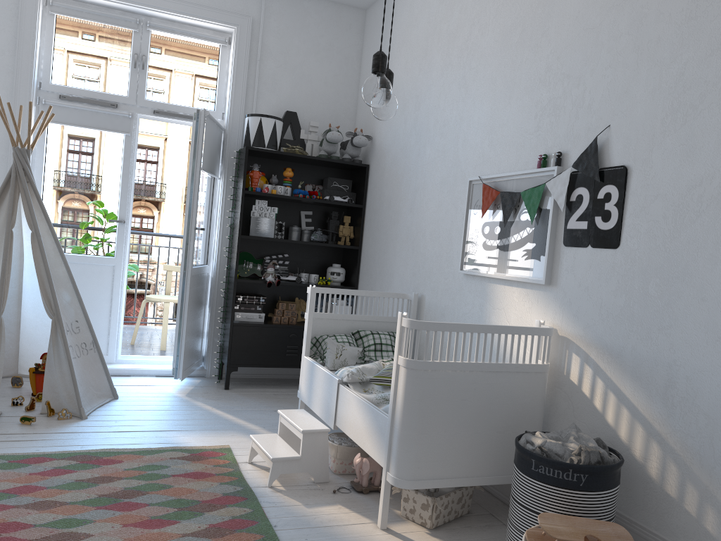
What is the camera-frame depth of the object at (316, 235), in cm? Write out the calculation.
Opposite edges: (290, 233), (337, 236)
True size parallel to the image plane ~ 34.9 cm
Size in pixels = sqrt((337 - 290)**2 + (236 - 233)**2) = 47 px
Focal length ~ 620 px
Distance = focal length * true size / size in pixels = 620 * 34.9 / 47 = 460.4 cm
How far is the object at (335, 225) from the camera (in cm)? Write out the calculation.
Opposite edges: (337, 211), (330, 243)
True size parallel to the image plane ~ 25.0 cm
Size in pixels = sqrt((337 - 330)**2 + (243 - 211)**2) = 33 px
Distance = focal length * true size / size in pixels = 620 * 25.0 / 33 = 469.7 cm
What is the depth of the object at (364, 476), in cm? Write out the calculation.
Opposite edges: (360, 453), (360, 492)
True size parallel to the image plane ~ 17.5 cm
Size in pixels = 492 - 453 = 39 px
Distance = focal length * true size / size in pixels = 620 * 17.5 / 39 = 278.2 cm
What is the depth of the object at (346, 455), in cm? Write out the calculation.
Opposite edges: (341, 432), (341, 474)
True size parallel to the image plane ~ 20.5 cm
Size in pixels = 474 - 432 = 42 px
Distance = focal length * true size / size in pixels = 620 * 20.5 / 42 = 302.6 cm
